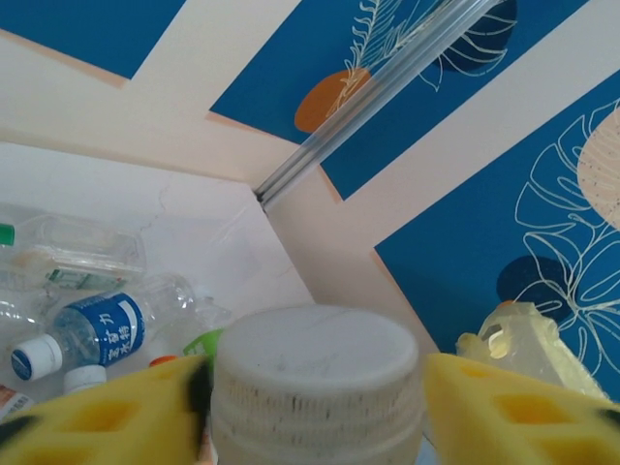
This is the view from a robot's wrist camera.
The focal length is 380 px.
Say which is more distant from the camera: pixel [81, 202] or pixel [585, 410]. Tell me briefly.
Ranking pixel [81, 202] and pixel [585, 410] by depth, the farther comes out as pixel [81, 202].
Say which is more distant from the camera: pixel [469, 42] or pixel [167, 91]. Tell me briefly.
Ranking pixel [469, 42] and pixel [167, 91] by depth, the farther comes out as pixel [469, 42].
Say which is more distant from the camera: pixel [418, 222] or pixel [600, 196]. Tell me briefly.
Ranking pixel [418, 222] and pixel [600, 196] by depth, the farther comes out as pixel [418, 222].
